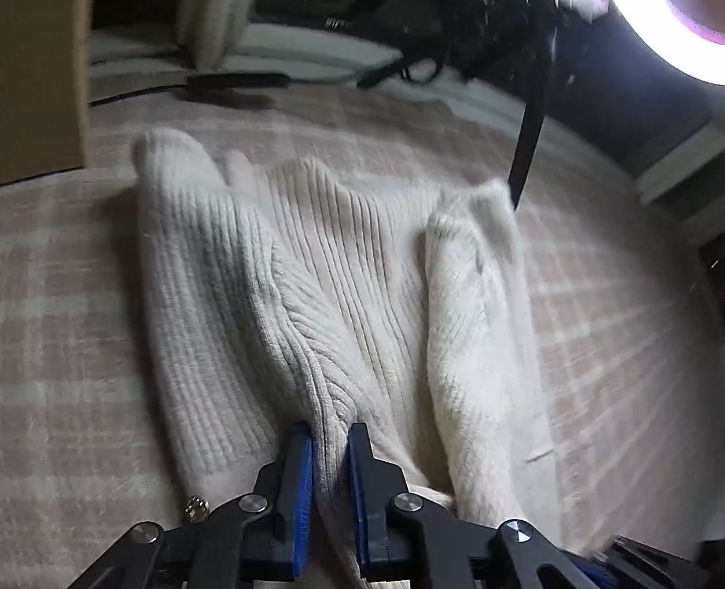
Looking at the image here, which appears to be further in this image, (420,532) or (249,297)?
(249,297)

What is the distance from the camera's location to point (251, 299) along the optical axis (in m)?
0.146

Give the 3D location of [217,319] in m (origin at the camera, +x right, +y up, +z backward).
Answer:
(-0.063, -0.010, -0.148)

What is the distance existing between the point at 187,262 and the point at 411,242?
0.444 ft

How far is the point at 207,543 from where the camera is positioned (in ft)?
0.193

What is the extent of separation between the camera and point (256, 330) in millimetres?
142

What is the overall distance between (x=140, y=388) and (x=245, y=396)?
46 mm

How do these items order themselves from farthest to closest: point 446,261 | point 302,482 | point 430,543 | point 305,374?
point 446,261, point 305,374, point 302,482, point 430,543

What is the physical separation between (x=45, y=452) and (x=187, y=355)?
0.258 feet

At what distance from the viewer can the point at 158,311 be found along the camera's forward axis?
144 mm

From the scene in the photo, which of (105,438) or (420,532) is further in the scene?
(105,438)

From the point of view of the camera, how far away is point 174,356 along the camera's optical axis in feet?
0.456

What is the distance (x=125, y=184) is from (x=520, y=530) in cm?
22.7

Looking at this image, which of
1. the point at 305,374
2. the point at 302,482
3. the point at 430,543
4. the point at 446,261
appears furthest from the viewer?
the point at 446,261

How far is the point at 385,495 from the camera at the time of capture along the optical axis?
8.6 cm

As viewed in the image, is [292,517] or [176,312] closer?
[292,517]

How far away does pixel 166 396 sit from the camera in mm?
133

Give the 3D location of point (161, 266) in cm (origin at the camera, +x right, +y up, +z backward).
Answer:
(-9.2, 1.5, -14.6)

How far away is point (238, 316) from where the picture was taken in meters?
0.146

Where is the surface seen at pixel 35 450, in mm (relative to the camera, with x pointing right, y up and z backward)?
(-129, -57, -86)

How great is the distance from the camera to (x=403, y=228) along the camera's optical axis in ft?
0.744

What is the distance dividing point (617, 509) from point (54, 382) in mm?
455

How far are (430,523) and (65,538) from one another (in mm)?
137
